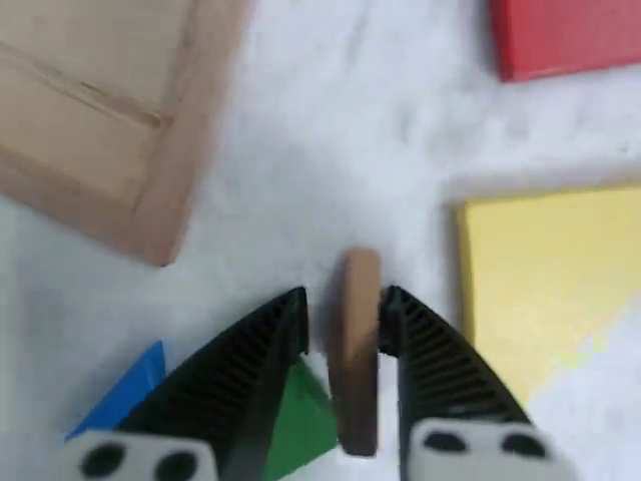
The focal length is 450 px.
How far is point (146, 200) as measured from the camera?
0.11 meters

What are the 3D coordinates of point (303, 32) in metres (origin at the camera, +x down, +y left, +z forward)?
(-0.047, 0.006, 0.102)

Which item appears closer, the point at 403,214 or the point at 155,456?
the point at 155,456

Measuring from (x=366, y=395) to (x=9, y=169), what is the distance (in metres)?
0.10

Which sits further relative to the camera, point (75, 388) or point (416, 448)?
point (75, 388)

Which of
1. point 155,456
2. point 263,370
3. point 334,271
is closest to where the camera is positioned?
point 155,456

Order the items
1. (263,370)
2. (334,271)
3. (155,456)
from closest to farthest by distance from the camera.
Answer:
(155,456) → (263,370) → (334,271)

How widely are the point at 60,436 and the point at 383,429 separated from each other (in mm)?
94

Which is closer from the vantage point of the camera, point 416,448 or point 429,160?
point 416,448

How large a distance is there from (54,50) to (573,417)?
0.16 metres

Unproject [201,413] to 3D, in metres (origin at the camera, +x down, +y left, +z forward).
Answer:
(0.032, 0.024, 0.084)

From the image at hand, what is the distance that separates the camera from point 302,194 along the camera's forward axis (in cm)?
11.1

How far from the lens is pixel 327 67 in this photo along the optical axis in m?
0.10

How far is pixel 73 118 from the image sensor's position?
0.11 metres

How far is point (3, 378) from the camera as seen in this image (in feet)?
0.42

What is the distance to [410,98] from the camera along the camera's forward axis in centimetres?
10.4

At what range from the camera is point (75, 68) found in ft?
0.35

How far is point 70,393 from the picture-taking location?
128mm

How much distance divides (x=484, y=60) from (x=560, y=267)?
0.161 feet

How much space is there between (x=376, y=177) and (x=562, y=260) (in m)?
0.05

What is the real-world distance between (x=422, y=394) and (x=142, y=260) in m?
0.08

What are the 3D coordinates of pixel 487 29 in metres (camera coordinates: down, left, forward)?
(-0.046, -0.034, 0.100)

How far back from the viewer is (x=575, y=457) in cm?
12.1
